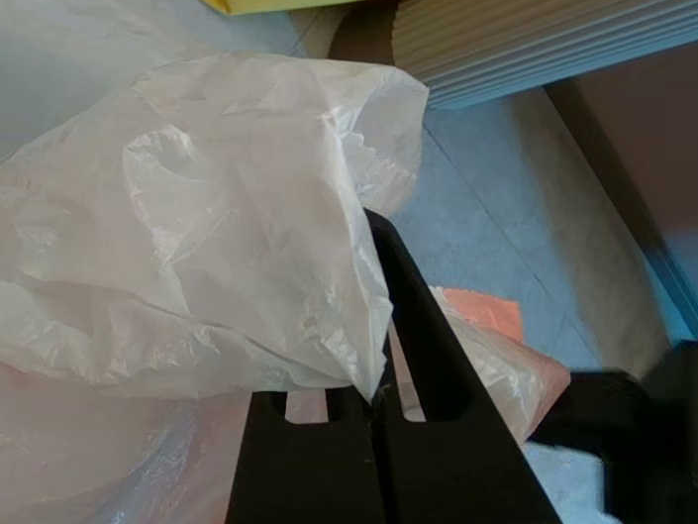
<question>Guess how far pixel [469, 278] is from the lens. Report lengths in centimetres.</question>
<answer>85.8 centimetres.</answer>
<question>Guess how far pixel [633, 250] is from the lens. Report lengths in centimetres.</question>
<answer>116.7 centimetres.</answer>
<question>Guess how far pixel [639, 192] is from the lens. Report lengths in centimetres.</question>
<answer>110.3 centimetres.</answer>
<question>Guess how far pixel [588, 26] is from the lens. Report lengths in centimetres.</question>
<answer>50.9 centimetres.</answer>
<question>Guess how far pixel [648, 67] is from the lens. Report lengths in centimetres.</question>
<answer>94.4 centimetres.</answer>
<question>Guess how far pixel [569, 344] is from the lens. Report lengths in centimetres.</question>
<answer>101.1 centimetres.</answer>
